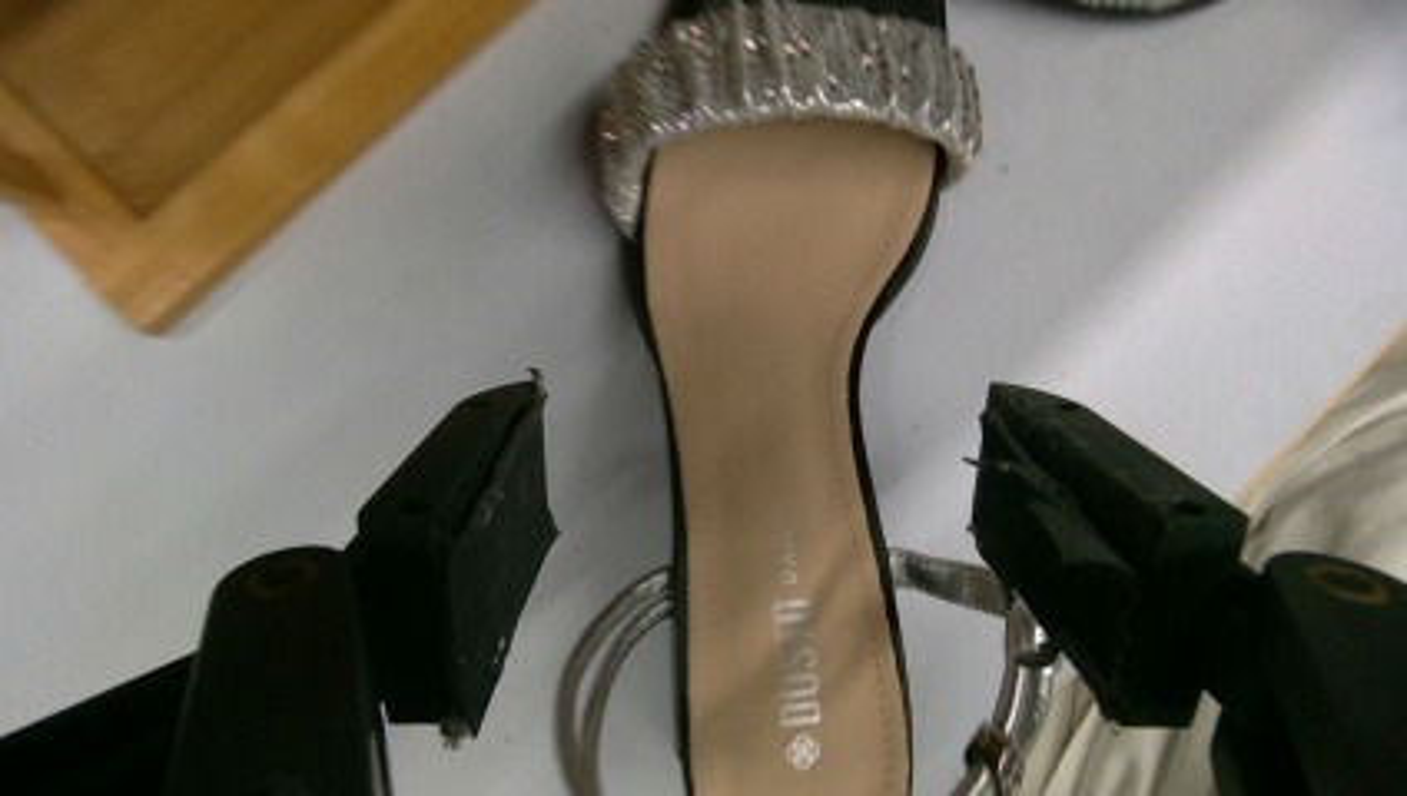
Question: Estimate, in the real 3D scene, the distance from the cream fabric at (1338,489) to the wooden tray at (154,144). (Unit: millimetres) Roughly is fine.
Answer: It comes to 360 millimeters.

